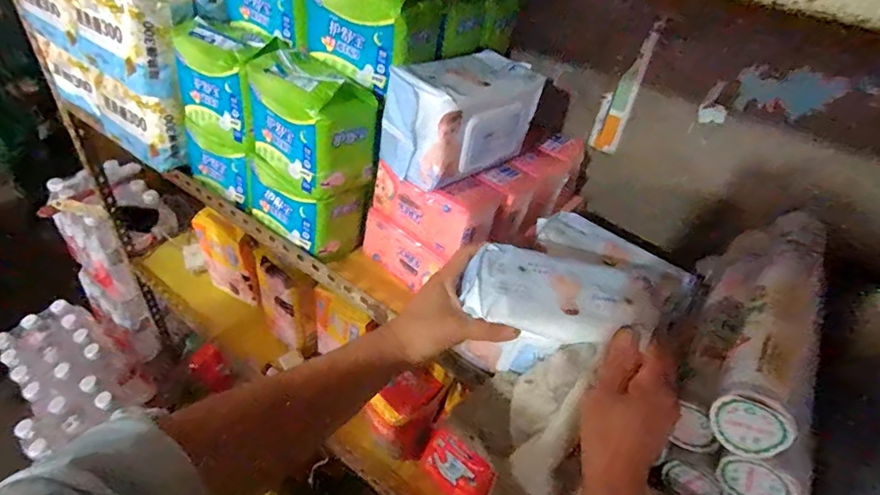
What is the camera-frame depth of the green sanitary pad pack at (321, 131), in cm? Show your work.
Edges: (312, 56), (312, 196)
Real size across the view ≈ 14.8 cm
Size in the image = 196 - 56 = 140 px
Focal length ≈ 480 px
Depth = focal length · real size / size in the image = 480 · 14.8 / 140 = 50.7 cm
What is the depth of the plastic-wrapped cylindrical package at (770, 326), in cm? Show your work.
Edges: (816, 219), (746, 457)
Real size across the view ≈ 20.4 cm
Size in the image = √((816 - 746)² + (457 - 219)²) = 248 px
Depth = focal length · real size / size in the image = 480 · 20.4 / 248 = 39.5 cm
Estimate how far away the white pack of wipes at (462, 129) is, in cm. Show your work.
Edges: (381, 118), (533, 118)
Real size across the view ≈ 15.8 cm
Size in the image = 533 - 381 = 152 px
Depth = focal length · real size / size in the image = 480 · 15.8 / 152 = 49.9 cm
